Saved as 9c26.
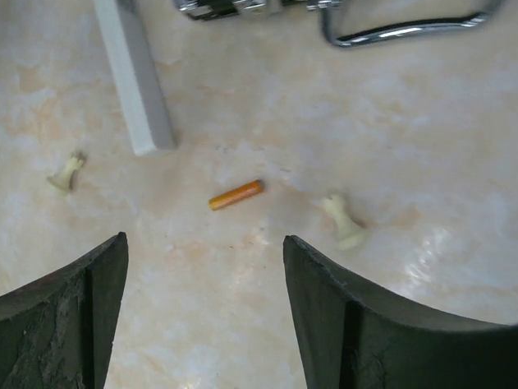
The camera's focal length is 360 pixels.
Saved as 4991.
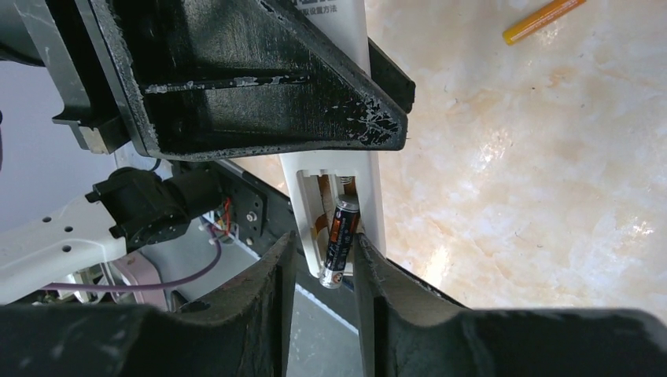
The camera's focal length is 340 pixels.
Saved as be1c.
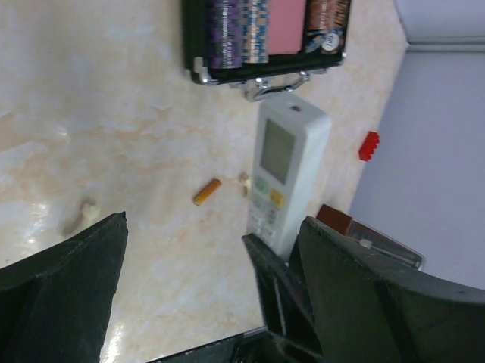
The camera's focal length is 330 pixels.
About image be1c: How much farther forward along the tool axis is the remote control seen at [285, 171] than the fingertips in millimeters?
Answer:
43 mm
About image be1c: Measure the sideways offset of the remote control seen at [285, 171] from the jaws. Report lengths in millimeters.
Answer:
43 mm right
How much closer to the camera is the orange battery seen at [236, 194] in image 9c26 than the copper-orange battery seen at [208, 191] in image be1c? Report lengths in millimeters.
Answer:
132 mm
